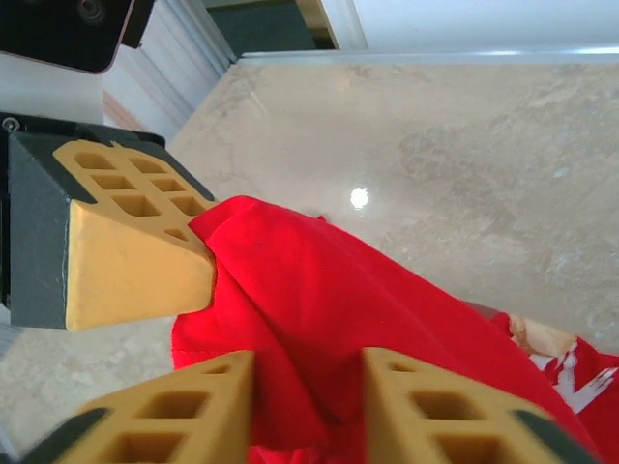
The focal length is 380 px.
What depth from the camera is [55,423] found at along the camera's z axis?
0.47 m

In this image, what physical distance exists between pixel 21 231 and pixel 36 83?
0.174 ft

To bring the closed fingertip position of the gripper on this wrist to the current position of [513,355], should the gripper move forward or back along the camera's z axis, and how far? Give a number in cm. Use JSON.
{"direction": "forward", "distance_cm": 2.6}

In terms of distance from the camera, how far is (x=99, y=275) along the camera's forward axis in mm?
96

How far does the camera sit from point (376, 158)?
19.03 inches

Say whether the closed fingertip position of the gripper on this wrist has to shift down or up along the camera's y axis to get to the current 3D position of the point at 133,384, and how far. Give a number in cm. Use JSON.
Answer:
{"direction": "down", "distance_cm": 15.2}

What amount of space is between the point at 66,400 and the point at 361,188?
1.524 feet

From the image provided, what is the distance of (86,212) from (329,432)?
8.0 centimetres

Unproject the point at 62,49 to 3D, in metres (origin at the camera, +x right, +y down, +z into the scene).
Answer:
(-0.080, -0.059, 0.123)

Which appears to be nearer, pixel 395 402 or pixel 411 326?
pixel 395 402

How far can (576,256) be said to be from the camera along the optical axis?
32.7 cm

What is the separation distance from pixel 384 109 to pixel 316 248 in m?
0.47

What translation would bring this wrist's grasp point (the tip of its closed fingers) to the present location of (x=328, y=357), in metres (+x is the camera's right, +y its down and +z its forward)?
(0.004, -0.003, -0.001)

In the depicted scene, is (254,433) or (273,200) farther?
(273,200)

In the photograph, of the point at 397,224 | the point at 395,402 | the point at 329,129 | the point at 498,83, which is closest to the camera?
the point at 395,402

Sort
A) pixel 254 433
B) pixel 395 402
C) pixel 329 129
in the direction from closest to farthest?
pixel 395 402 → pixel 254 433 → pixel 329 129

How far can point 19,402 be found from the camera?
1.707ft

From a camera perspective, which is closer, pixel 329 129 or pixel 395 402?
pixel 395 402

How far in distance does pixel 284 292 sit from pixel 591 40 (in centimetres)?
60.4

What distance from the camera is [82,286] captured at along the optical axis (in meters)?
0.10

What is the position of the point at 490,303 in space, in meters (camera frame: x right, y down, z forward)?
(0.163, 0.065, 0.337)

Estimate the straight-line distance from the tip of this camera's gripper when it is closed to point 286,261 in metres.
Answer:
0.03

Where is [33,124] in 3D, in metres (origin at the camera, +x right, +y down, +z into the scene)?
(-0.089, -0.034, 0.122)

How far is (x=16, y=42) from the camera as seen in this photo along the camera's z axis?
0.11 m

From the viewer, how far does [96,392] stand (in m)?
0.47

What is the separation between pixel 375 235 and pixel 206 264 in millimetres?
338

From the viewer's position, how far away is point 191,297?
0.10 m
